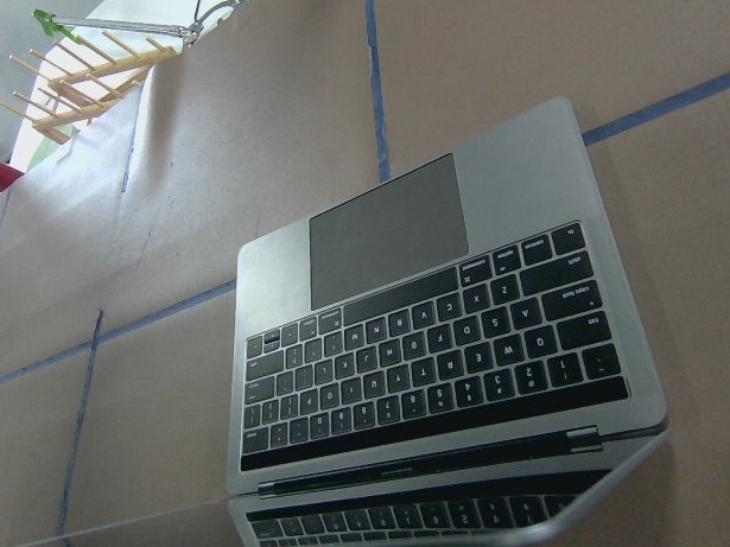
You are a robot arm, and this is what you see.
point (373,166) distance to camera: 45 cm
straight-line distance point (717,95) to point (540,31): 14 cm
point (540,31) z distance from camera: 40 cm
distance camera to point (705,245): 28 cm
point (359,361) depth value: 38 cm
